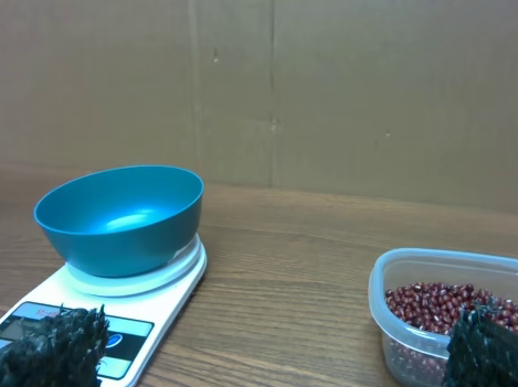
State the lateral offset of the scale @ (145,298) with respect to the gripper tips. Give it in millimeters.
Left by 133 millimeters
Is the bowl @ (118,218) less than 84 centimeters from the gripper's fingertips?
Yes
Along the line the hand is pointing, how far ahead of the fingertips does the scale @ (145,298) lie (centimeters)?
Approximately 20 centimeters
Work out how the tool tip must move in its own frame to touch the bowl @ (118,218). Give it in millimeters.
Left by 203 millimeters; down by 137 millimeters; forward by 317 millimeters
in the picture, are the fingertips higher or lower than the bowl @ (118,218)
Lower
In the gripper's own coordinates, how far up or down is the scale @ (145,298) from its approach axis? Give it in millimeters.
Down by 162 millimeters
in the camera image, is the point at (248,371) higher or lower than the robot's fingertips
Lower
